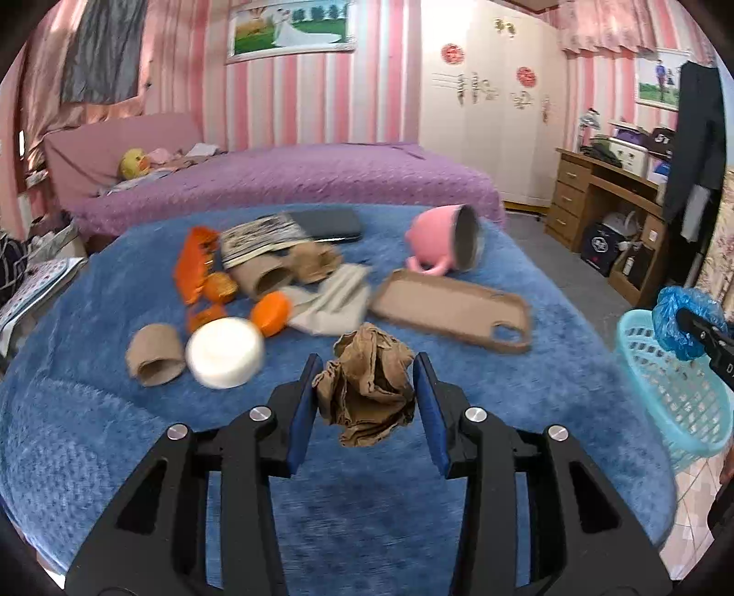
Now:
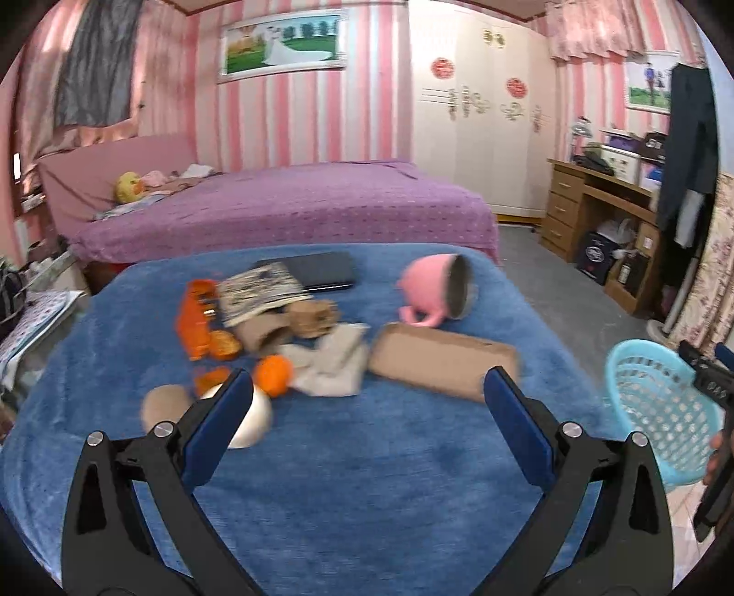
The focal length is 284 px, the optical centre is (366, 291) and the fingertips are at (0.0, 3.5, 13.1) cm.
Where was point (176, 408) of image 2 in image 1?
[163, 345]
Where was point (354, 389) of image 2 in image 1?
[357, 327]
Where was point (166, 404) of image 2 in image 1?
[153, 342]
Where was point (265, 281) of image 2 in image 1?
[269, 227]
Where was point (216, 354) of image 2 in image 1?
[211, 296]
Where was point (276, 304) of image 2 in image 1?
[278, 246]
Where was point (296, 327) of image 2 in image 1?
[297, 270]
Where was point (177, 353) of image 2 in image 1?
[172, 298]
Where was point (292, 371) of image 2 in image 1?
[290, 309]
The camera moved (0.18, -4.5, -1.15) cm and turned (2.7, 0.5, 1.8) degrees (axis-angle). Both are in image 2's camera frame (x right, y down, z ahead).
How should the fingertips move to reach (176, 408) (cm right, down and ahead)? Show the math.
Same point in image 1: (163, 345)
Lens distortion: too large to triangulate
Estimated depth: about 19.1 cm
Right of the camera: about -16.5 cm
Down from the camera: about 10.1 cm
From the fingertips = (right, down, depth) - fingertips = (-16.5, 10.1, 19.1) - (0.0, 3.5, 13.1) = (-16.5, 6.6, 6.0) cm
Between the fingers? no
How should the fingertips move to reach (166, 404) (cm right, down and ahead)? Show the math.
Same point in image 1: (153, 342)
Lens distortion: too large to triangulate
Estimated depth: about 18.9 cm
Right of the camera: about -17.6 cm
Down from the camera: about 9.9 cm
From the fingertips = (right, down, depth) - fingertips = (-17.6, 9.9, 18.9) - (0.0, 3.5, 13.1) = (-17.6, 6.4, 5.8) cm
Between the fingers? no
